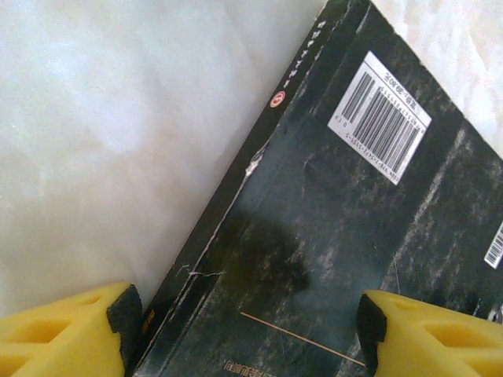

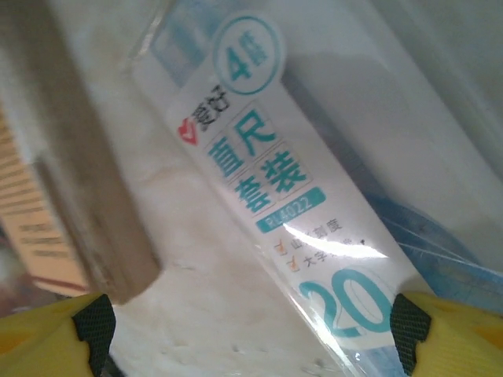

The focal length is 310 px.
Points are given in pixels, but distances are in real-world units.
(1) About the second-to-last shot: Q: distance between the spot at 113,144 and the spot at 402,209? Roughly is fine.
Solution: 4 inches.
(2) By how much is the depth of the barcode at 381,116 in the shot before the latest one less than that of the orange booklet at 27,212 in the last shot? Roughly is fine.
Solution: 2 inches.
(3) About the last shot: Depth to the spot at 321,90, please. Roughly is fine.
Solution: 4 inches.
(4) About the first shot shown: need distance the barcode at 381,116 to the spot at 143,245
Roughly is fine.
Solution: 3 inches.
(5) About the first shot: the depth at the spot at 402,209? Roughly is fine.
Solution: 4 inches.
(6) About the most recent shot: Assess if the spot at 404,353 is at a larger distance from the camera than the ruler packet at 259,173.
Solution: No.
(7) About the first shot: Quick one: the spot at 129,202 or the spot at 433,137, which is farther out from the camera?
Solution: The spot at 433,137.
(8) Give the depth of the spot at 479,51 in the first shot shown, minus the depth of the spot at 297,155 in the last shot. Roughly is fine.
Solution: 2 inches.
